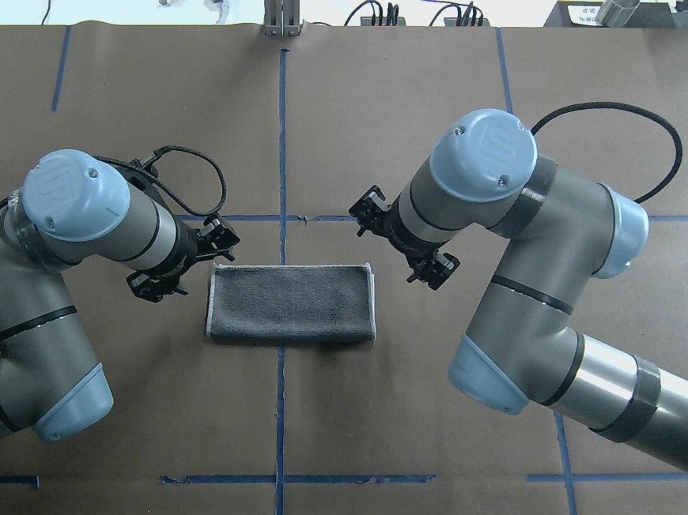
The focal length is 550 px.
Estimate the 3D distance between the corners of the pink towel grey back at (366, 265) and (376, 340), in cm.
11.8
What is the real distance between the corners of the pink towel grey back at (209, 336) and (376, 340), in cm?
24.8
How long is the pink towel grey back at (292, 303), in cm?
25.0
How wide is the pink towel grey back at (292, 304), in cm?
11.9
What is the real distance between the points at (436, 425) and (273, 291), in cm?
30.7
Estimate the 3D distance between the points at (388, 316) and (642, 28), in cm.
76.9
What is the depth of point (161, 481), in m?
0.757
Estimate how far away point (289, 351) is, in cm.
82.0
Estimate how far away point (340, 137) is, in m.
0.951
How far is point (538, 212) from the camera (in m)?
0.470
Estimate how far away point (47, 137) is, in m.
0.943
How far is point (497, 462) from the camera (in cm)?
76.6
